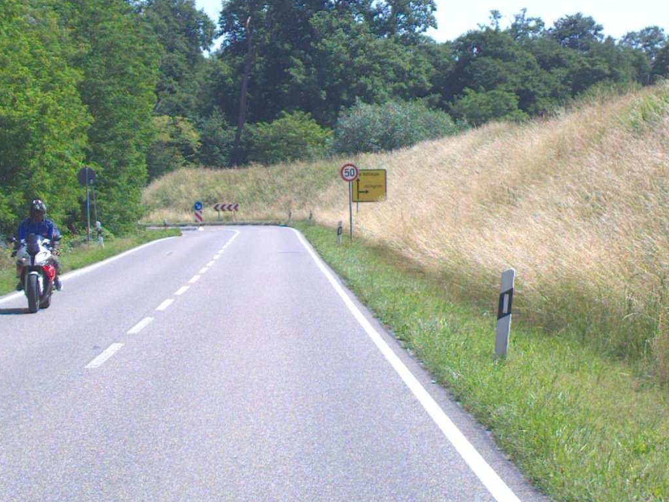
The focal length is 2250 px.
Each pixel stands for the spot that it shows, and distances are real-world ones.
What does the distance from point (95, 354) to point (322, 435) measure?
805 centimetres

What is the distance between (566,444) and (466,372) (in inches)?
239

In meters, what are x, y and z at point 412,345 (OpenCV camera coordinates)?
(0.85, 1.02, 24.57)

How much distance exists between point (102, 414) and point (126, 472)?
3.51m

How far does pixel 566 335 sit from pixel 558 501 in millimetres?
12355

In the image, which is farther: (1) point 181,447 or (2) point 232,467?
(1) point 181,447

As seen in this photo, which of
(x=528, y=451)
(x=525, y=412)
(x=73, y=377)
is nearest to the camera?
(x=528, y=451)

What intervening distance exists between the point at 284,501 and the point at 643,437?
9.98 ft

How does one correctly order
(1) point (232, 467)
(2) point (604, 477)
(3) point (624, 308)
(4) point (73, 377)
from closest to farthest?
(2) point (604, 477)
(1) point (232, 467)
(4) point (73, 377)
(3) point (624, 308)

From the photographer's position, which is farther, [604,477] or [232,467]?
[232,467]

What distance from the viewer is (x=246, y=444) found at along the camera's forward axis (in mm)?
14392

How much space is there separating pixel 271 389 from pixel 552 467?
6.01 metres

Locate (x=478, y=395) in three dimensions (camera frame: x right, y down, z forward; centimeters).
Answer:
(115, 115, 1804)

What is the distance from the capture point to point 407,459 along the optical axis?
44.6ft

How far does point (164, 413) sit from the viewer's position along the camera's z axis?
16.4 meters

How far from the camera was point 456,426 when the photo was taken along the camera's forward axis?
15.8 metres

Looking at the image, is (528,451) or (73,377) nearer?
(528,451)

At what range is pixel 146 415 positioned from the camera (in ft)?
53.4

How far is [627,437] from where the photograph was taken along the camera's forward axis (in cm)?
1396

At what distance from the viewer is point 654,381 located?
18.6 meters

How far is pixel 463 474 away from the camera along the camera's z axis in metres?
13.0

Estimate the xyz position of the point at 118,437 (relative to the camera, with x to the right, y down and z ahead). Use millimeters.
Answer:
(-1411, 1212, 14724)

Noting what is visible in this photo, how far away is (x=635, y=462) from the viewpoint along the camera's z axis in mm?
12059
